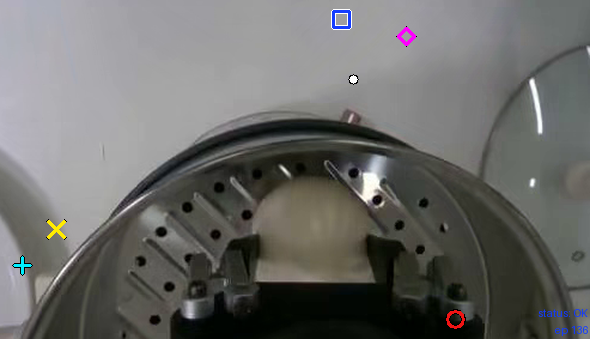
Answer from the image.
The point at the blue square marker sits 378 mm from the camera.
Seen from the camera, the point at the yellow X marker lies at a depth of 376 mm.
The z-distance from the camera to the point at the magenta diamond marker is 390 mm.
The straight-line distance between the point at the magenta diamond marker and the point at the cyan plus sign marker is 425 mm.
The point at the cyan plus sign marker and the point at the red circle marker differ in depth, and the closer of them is the point at the red circle marker.
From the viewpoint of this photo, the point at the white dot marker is 390 mm away.
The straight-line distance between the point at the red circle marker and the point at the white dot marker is 282 mm.
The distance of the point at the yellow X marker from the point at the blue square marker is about 342 mm.
